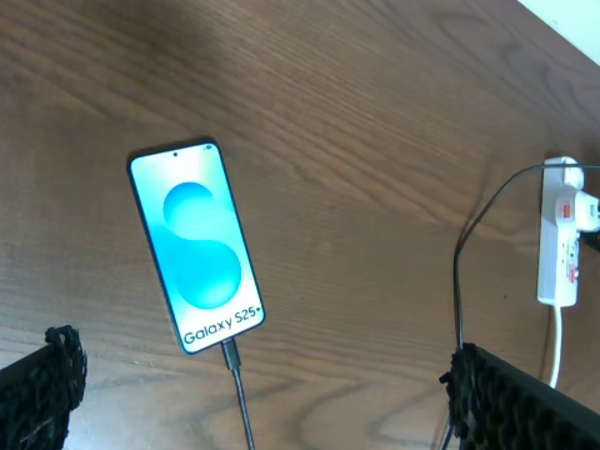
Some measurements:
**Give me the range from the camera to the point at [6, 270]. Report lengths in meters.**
0.248 m

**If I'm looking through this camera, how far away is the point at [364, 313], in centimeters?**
41.0 cm

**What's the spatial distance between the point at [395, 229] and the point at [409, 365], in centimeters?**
14.5 cm

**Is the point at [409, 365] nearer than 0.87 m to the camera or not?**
Yes

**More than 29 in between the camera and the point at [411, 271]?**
No

